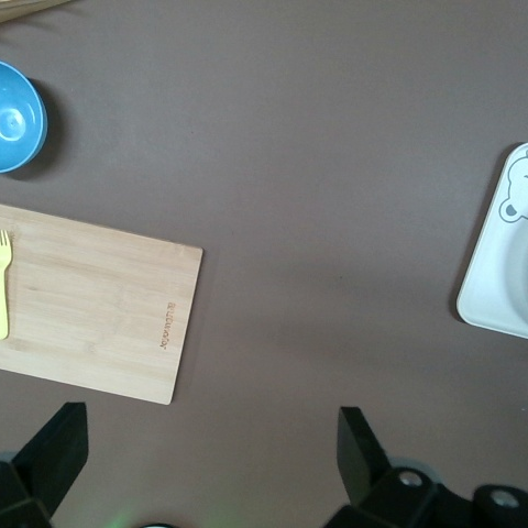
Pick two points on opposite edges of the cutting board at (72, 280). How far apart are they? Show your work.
Actual span ≈ 23.7 cm
Opposite edges: (51, 380), (85, 223)
Span in pixels = sqrt((85 - 51)^2 + (380 - 223)^2) = 161 px
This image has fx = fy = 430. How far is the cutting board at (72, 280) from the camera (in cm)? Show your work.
Depth = focal length * actual span / span in pixels = 430 * 23.7 / 161 = 63.3 cm
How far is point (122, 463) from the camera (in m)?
0.656
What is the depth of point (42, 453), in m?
0.117
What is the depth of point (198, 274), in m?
0.602
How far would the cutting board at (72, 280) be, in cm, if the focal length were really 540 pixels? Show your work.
Depth = focal length * actual span / span in pixels = 540 * 23.7 / 161 = 79.5 cm
